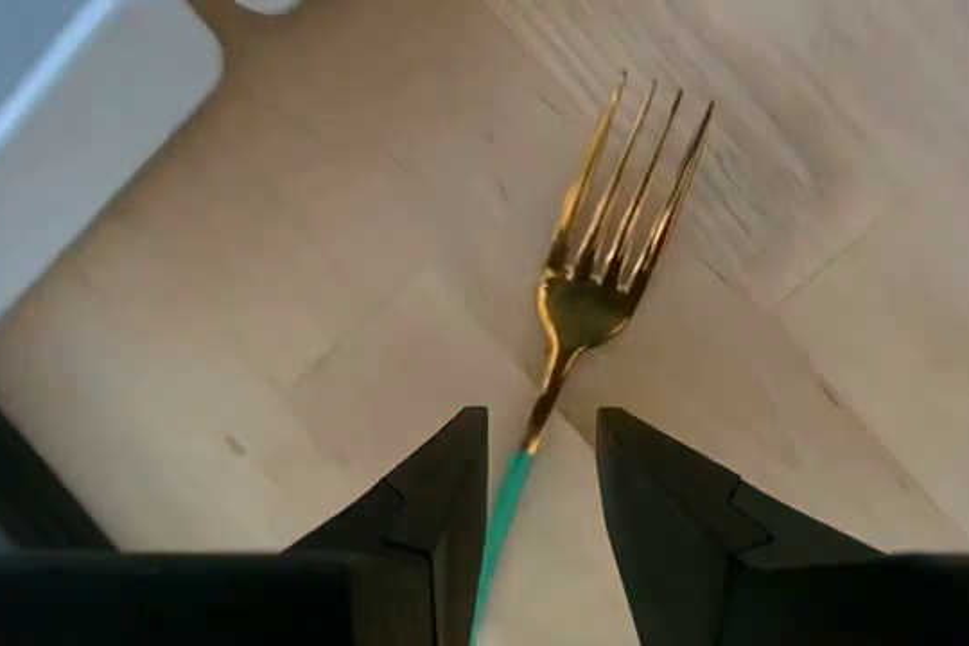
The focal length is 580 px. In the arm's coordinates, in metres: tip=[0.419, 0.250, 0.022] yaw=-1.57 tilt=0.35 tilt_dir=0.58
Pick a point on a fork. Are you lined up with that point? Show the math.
Fork: pixel (587, 313)
Spot straight below the gripper: (559, 415)
Offset right in the image ≈ 0.006 m
Offset up in the image ≈ 0.022 m
Image right, in the arm's axes = (cos(yaw), sin(yaw)) = (cos(-1.57), sin(-1.57)) = (0.001, -1.000)
Image up, in the arm's axes = (-sin(yaw), cos(yaw)) = (1.000, 0.001)
Move = offset right × image right + offset up × image up = 0.006 × (0.001, -1.000) + 0.022 × (1.000, 0.001) = (0.022, -0.006) m
Goal = tip + move = (0.419, 0.250) + (0.022, -0.006) = (0.441, 0.244) m
Length of the move = √(0.022² + (-0.006)²) = 0.023 m
Lined up (within 0.02 m)? 0.023 ≥ 0.02, so no
